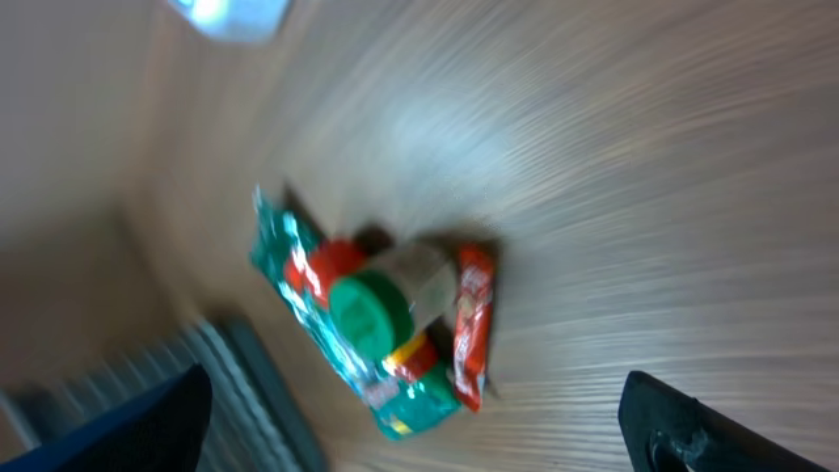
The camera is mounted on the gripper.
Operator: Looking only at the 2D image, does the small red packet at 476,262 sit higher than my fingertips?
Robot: yes
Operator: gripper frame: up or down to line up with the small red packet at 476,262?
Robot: down
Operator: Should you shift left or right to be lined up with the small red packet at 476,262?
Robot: right
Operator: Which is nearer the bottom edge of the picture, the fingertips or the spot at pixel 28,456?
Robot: the spot at pixel 28,456
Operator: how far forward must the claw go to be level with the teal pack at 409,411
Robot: 24.7 centimeters
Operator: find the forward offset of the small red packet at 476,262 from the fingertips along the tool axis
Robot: 20.8 centimeters
